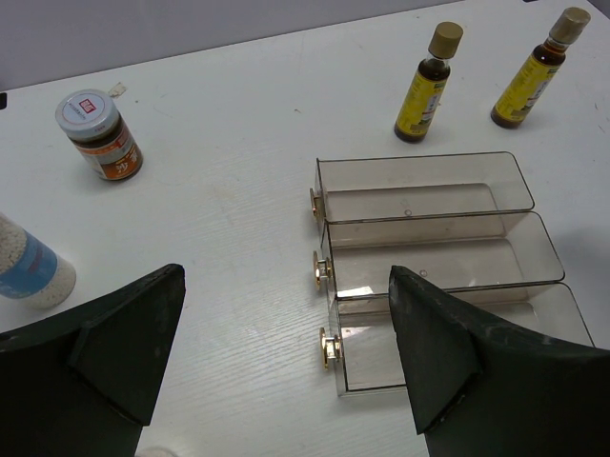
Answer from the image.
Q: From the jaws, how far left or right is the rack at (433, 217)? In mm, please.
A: 144 millimetres right
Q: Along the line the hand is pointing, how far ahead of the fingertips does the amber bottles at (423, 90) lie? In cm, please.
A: 32.1 centimetres
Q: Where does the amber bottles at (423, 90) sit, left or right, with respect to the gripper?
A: right
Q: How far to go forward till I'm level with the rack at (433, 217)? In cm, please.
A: 17.6 centimetres
